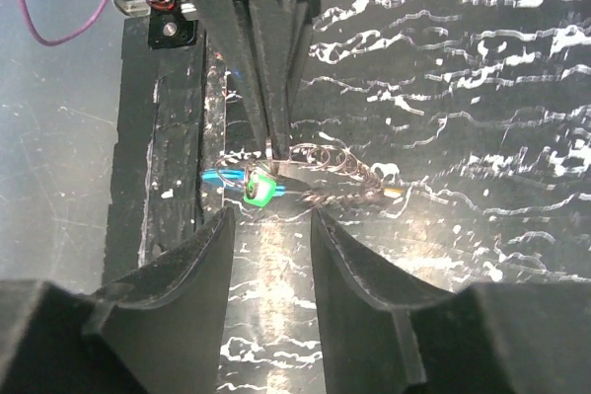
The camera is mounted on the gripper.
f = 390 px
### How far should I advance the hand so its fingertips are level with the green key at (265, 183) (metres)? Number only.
0.040

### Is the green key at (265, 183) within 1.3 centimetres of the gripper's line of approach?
no

